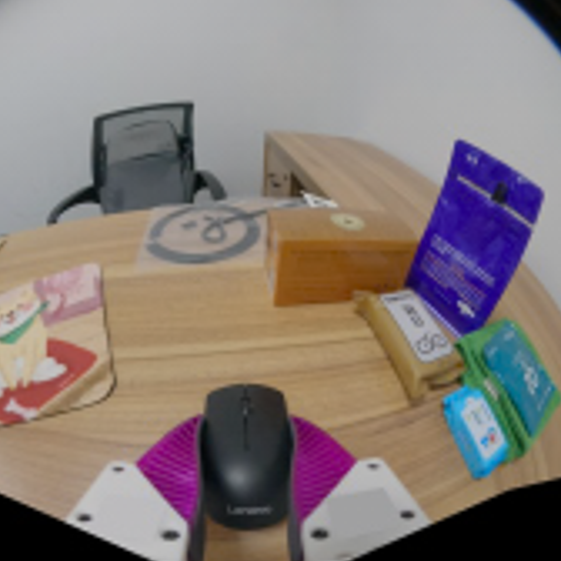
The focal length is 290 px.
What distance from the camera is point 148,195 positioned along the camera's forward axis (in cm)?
88.0

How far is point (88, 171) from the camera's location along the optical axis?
1270mm

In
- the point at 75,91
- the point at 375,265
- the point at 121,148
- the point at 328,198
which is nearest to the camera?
the point at 375,265

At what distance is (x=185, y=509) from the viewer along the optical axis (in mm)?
65

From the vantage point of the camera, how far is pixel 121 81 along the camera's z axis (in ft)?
3.395

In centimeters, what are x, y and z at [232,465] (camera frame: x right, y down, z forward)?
(-2.0, 8.0, 10.8)

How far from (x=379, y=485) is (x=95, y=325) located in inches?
10.82

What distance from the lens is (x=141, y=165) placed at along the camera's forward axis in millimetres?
870

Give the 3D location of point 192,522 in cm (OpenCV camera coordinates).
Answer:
(-2.4, 6.9, 5.9)

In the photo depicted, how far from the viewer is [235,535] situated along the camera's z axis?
127 millimetres

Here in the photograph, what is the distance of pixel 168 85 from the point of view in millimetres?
1126

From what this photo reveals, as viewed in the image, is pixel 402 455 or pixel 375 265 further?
pixel 375 265

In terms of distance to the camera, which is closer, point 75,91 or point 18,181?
point 75,91

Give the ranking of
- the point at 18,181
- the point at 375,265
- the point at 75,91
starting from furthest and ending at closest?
the point at 18,181 > the point at 75,91 > the point at 375,265

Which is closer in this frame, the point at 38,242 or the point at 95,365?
the point at 95,365

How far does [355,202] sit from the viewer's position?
21.39 inches

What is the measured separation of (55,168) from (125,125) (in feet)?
2.303

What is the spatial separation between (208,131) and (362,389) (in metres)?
1.461

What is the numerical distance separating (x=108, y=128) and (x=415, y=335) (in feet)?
4.002

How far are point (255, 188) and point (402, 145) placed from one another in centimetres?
86.2

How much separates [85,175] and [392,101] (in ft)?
5.099

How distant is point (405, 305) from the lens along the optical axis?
10.50 inches

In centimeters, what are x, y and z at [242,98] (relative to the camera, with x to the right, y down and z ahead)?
(-16.6, -92.8, 125.8)
